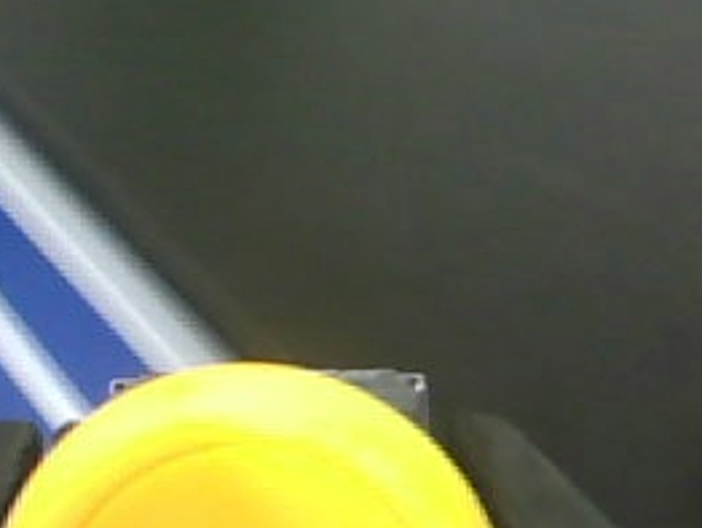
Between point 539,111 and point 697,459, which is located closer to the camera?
point 697,459

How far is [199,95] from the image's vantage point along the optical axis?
2.304 feet

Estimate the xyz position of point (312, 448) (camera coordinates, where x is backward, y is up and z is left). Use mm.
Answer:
(-101, -14, 3)

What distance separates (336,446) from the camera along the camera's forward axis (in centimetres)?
10.2

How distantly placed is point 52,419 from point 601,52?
1.374ft

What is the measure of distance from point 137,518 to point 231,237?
1.683ft

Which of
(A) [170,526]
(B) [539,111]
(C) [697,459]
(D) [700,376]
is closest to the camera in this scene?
(A) [170,526]

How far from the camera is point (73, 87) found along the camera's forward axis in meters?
0.698

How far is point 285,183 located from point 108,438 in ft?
1.801

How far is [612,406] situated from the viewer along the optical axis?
0.551 meters

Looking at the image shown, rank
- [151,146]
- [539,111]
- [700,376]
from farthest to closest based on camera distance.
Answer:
[539,111]
[151,146]
[700,376]

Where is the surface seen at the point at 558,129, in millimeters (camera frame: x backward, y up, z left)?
(-714, 71, -110)

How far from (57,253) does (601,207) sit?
30.1 cm

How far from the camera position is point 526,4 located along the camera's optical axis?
82.5cm

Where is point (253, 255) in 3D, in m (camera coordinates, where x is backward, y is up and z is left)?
(-0.600, 0.004, 0.044)

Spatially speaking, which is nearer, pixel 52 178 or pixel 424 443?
pixel 424 443

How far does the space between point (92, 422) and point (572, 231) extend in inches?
21.77

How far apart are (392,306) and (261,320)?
5.9 cm

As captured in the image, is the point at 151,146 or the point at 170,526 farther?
the point at 151,146

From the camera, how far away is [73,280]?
0.751 meters

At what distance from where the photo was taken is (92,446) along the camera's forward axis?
101 mm

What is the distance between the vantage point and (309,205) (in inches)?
25.04

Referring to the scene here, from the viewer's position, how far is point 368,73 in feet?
2.423
